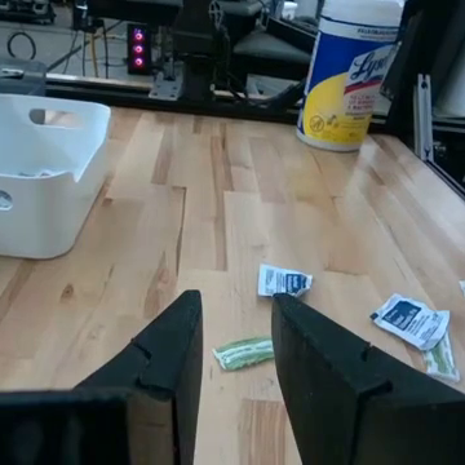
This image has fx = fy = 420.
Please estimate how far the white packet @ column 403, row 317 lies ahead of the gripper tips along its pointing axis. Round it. 20 cm more.
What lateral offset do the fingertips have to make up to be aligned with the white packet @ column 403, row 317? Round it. About 15 cm right.
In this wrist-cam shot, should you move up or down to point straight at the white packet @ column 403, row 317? Shift down, then it points at the white packet @ column 403, row 317.
